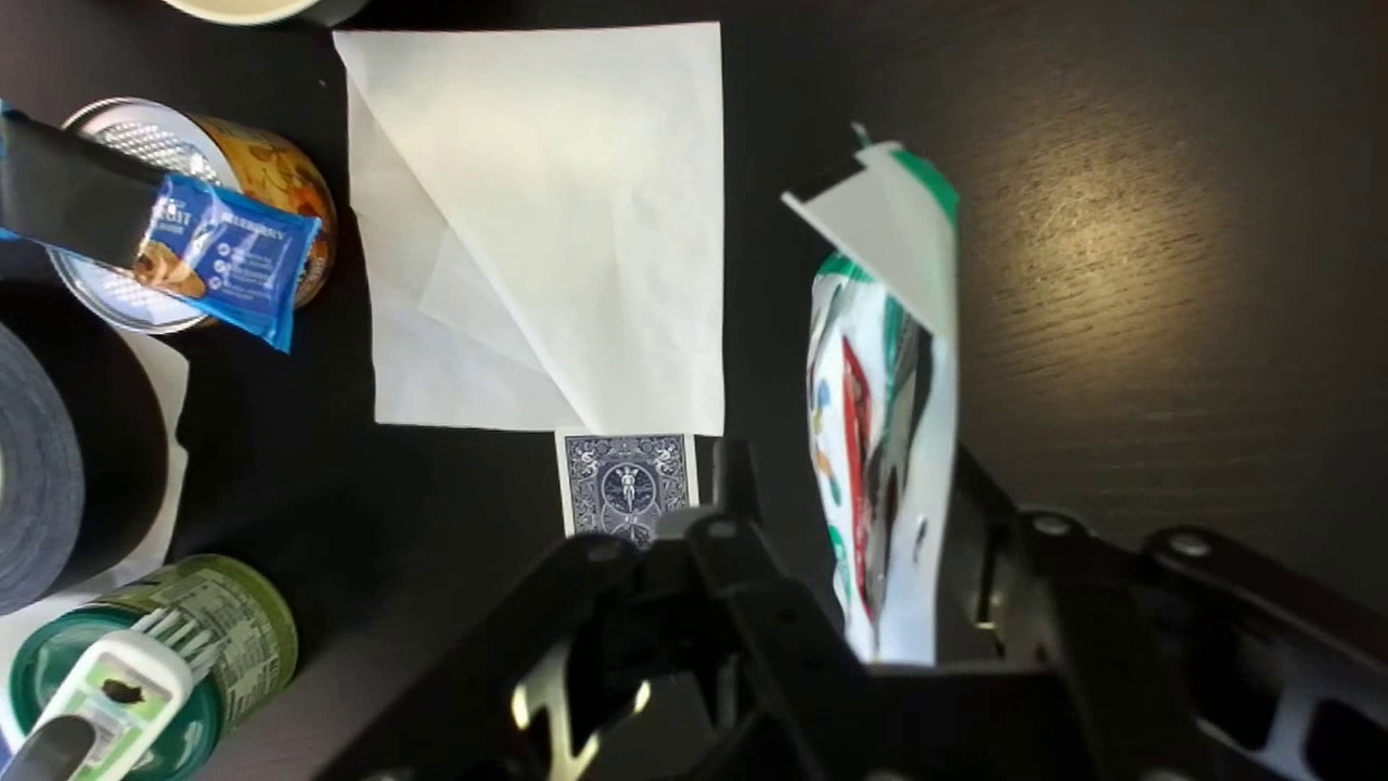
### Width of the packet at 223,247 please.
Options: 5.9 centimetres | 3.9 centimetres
5.9 centimetres

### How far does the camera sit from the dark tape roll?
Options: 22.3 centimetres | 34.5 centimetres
34.5 centimetres

